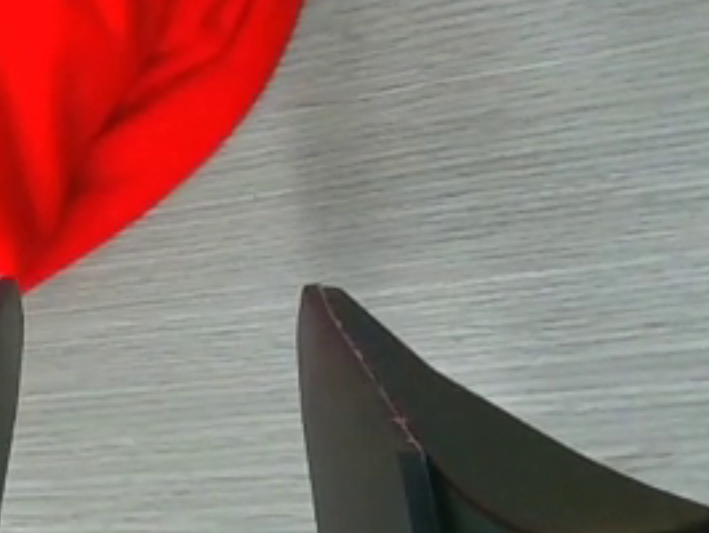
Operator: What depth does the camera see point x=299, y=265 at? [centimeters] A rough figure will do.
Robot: 29 cm, roughly.
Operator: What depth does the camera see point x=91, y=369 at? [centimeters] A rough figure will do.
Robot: 31 cm, roughly.
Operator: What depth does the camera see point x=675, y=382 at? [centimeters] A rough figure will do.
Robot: 28 cm, roughly.
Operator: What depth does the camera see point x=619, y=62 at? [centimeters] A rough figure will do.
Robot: 27 cm, roughly.
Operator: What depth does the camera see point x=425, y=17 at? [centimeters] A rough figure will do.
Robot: 28 cm, roughly.
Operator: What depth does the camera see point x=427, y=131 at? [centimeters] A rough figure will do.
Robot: 28 cm, roughly.
